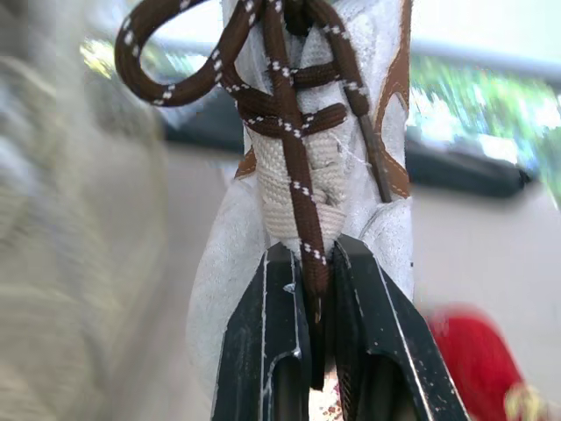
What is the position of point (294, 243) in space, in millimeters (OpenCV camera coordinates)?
(3, 7, 81)

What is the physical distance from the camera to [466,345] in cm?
23.6

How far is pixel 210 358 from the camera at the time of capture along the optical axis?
0.336 ft

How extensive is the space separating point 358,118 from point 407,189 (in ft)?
0.13

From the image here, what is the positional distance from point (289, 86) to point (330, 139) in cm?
1.8

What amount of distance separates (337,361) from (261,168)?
4.9 centimetres

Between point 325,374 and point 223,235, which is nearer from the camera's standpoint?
point 325,374

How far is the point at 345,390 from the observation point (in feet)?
0.22

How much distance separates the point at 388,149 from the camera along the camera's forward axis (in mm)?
115

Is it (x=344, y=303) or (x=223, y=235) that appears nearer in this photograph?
(x=344, y=303)

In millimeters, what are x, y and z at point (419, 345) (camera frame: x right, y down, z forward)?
(24, 23, 60)

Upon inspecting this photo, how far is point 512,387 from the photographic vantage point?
21.9 cm

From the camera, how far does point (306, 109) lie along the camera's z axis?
8.6 centimetres

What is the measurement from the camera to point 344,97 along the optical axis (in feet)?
0.29

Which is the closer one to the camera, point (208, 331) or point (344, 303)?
point (344, 303)

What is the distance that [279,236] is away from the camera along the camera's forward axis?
3.38 inches

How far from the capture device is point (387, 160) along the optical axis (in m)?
0.11

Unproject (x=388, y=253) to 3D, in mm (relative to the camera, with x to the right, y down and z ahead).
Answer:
(32, 12, 101)

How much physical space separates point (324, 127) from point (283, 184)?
0.02 meters

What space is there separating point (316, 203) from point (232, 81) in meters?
0.03

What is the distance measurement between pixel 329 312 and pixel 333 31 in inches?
2.54
